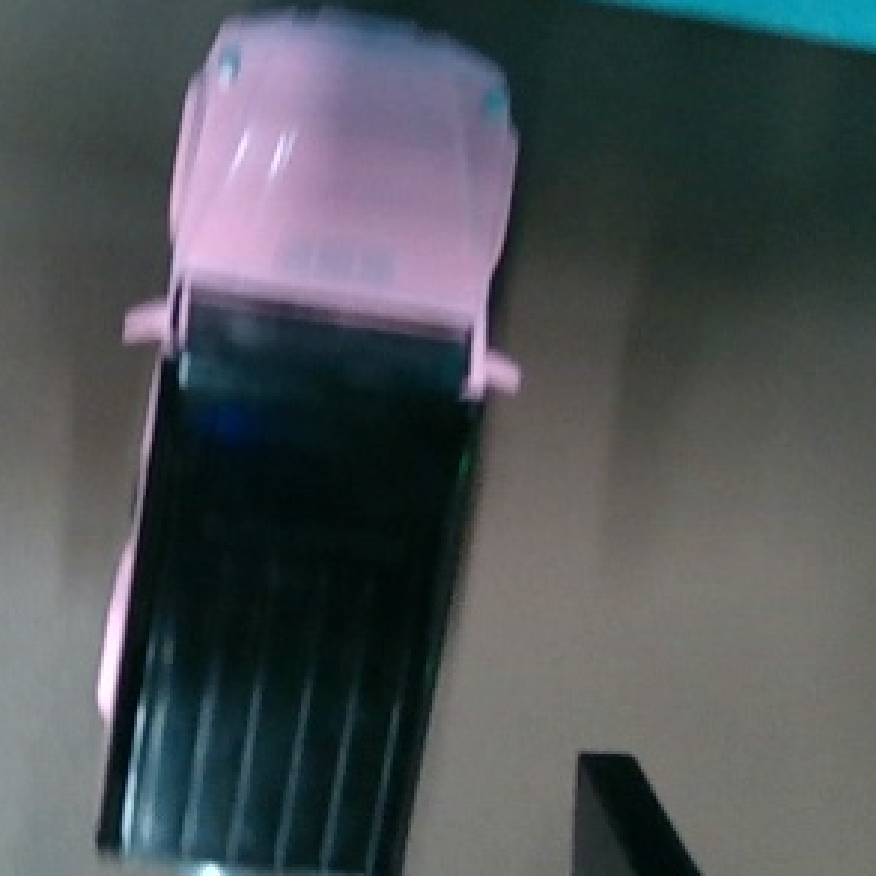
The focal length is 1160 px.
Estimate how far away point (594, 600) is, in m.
0.203
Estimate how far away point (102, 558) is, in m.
0.198
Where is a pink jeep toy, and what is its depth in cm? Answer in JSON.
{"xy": [347, 144], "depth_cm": 17.7}
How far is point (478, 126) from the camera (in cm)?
18.0
